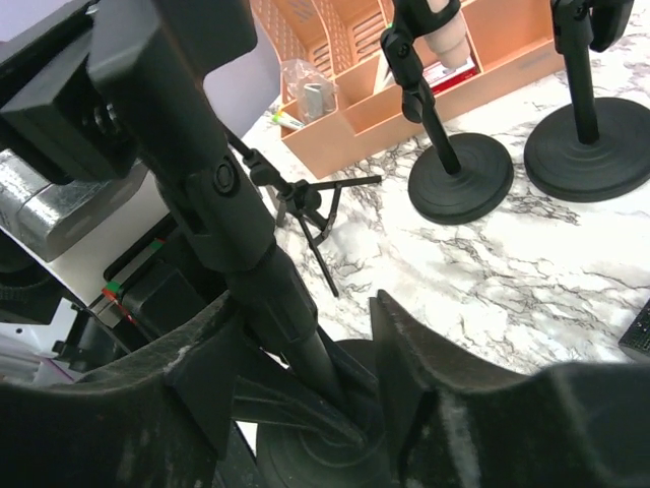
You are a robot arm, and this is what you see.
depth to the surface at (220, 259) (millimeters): 119
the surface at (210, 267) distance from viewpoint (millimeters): 124
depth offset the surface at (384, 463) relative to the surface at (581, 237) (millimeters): -163
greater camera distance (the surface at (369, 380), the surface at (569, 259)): surface at (569, 259)
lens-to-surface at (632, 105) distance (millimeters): 361
